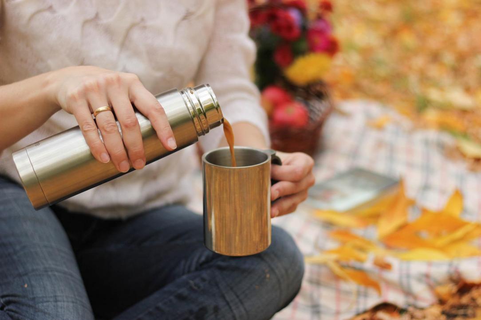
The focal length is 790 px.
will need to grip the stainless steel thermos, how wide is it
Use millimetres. 65
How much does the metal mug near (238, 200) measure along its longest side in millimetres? 119
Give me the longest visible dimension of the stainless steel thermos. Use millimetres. 210
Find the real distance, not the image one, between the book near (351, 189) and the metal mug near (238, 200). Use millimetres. 657
